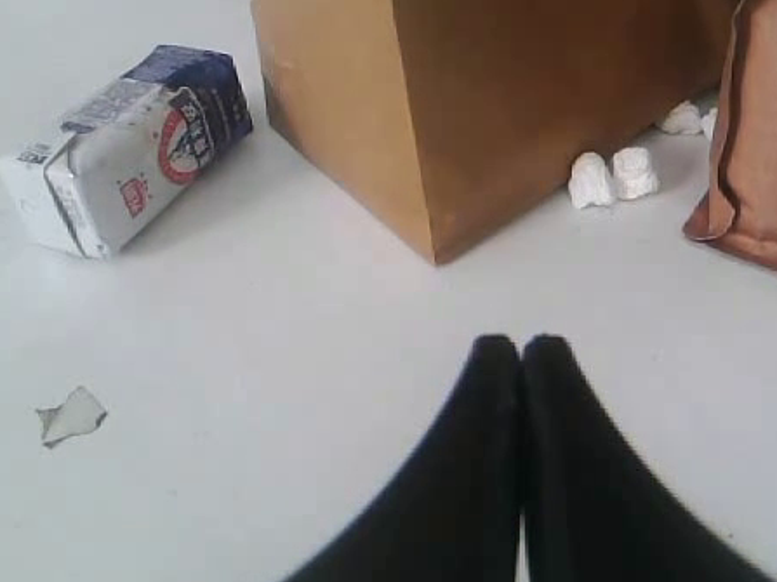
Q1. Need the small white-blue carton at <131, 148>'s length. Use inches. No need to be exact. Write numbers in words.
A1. Four inches

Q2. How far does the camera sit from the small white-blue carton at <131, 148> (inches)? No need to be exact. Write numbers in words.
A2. Fourteen inches

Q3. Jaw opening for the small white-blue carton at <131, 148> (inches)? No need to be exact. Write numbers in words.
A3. Two inches

